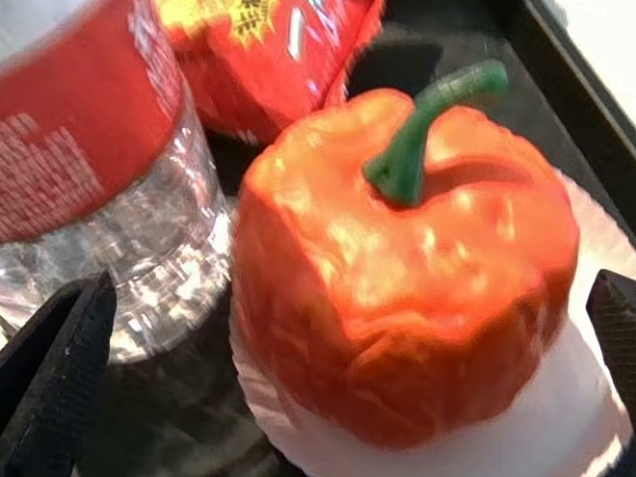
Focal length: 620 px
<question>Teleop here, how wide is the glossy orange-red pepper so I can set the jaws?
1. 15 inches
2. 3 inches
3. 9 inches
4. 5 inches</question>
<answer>2</answer>
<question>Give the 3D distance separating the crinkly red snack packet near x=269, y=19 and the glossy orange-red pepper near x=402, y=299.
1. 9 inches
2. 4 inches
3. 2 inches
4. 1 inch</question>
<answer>2</answer>
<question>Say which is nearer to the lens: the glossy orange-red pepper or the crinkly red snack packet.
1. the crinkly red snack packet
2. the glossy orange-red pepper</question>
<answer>2</answer>
